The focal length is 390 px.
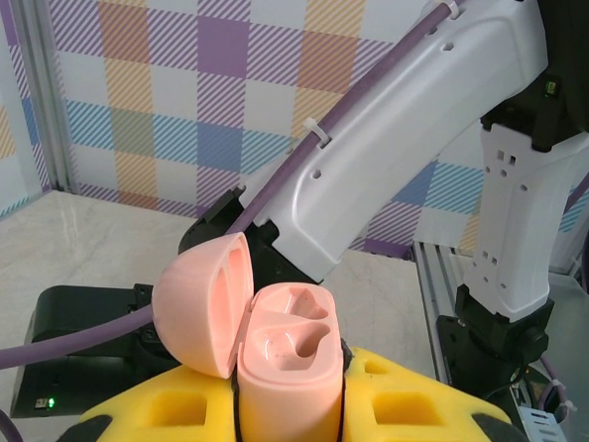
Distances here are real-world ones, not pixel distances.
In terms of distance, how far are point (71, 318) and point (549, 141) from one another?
302mm

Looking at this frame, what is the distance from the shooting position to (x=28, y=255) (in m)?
0.58

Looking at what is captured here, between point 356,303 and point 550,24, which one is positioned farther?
point 356,303

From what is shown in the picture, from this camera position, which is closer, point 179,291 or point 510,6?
point 179,291

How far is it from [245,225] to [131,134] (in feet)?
2.12

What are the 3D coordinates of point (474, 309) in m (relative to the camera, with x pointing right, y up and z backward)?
(0.193, -0.095, -0.417)

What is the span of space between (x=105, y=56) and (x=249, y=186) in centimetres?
62.3

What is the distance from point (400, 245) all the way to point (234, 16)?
50.8 centimetres

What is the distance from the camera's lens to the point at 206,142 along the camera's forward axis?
0.74m

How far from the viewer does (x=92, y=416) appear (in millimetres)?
61

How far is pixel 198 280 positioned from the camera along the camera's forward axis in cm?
6.9

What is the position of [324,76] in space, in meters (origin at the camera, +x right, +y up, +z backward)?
(0.050, 0.240, -0.651)

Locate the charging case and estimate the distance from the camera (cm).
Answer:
(286, 384), 6.3 cm

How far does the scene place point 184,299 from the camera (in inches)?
2.66

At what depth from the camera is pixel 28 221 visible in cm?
65.6

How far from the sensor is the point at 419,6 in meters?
0.58

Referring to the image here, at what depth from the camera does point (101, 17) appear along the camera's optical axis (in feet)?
2.17

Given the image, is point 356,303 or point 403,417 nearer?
point 403,417
